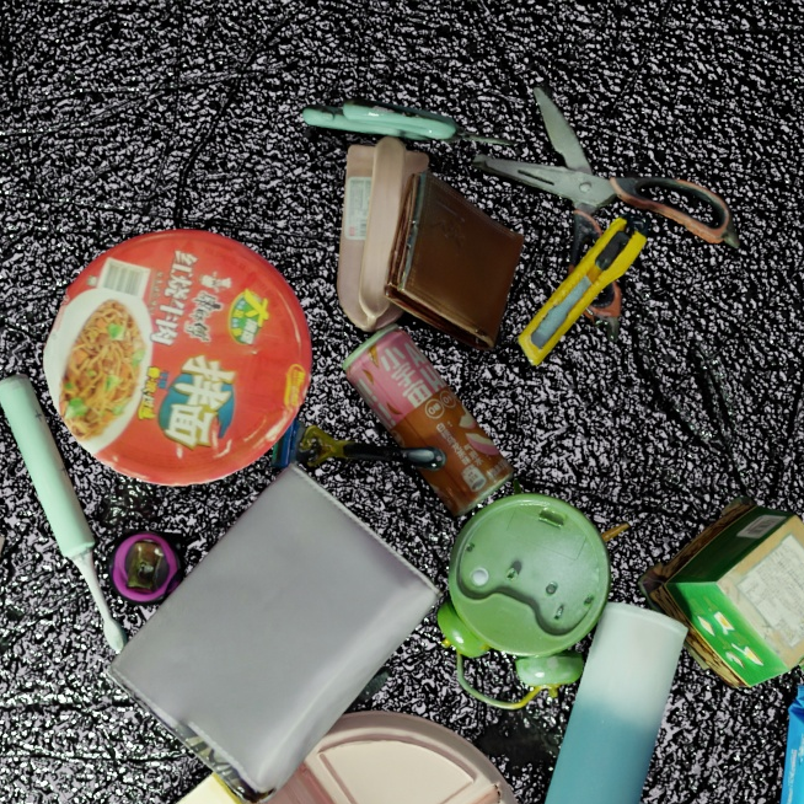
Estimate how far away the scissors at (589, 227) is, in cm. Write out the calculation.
Opposite edges: (479, 154), (616, 332)
Physical size parallel to the image plane ≈ 18.2 cm
Apparent size = √((616 − 479)² + (332 − 154)²) = 225 px
Focal length ≈ 1130 px
Depth = focal length × physical size / apparent size = 1130 × 18.2 / 225 = 91.4 cm
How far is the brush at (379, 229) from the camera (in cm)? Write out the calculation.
Opposite edges: (390, 137), (370, 331)
Physical size parallel to the image plane ≈ 15.0 cm
Apparent size = √((390 − 370)² + (331 − 137)²) = 195 px
Depth = focal length × physical size / apparent size = 1130 × 15.0 / 195 = 86.9 cm
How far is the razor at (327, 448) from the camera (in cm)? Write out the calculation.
Opposite edges: (273, 453), (444, 454)
Physical size parallel to the image plane ≈ 12.9 cm
Apparent size = √((444 − 273)² + (454 − 453)²) = 171 px
Depth = focal length × physical size / apparent size = 1130 × 12.9 / 171 = 85.2 cm
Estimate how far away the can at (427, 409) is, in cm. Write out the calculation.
Opposite edges: (365, 340), (488, 498)
Physical size parallel to the image plane ≈ 15.2 cm
Apparent size = √((488 − 365)² + (498 − 340)²) = 200 px
Depth = focal length × physical size / apparent size = 1130 × 15.2 / 200 = 85.9 cm
